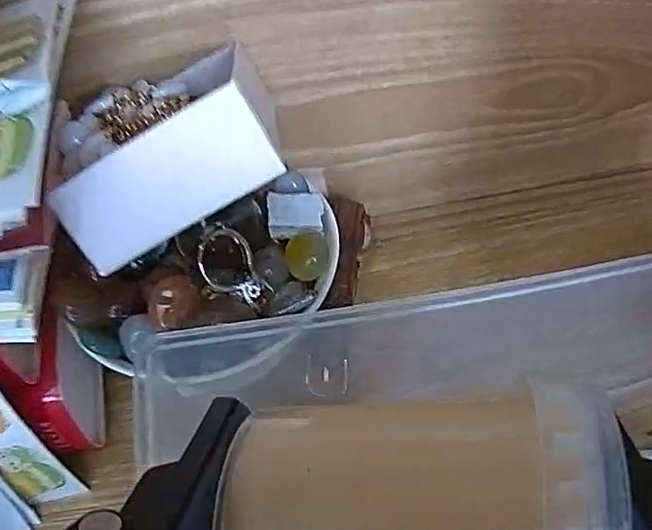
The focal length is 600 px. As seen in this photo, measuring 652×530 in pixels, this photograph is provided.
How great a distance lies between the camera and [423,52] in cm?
24.1

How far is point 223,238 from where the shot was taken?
0.676 ft

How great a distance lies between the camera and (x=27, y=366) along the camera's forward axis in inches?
6.80

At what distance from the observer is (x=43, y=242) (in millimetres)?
149

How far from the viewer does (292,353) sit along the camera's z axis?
18.5 cm

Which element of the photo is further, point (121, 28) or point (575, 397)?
point (121, 28)

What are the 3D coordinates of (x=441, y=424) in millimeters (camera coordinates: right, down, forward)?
(19, 26, 95)

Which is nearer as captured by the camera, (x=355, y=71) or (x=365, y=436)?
(x=365, y=436)

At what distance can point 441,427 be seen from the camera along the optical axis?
3.71 inches

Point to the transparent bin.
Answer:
(511, 308)

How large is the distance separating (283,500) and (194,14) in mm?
182

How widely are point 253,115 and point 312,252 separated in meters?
0.062

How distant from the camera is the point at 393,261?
0.282m

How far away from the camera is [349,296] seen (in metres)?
0.238

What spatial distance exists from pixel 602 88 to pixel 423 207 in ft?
0.370

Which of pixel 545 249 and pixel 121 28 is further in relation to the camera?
pixel 545 249

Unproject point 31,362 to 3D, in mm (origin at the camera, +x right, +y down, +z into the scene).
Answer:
(-96, 31, 175)

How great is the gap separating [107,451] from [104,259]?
8.7 cm
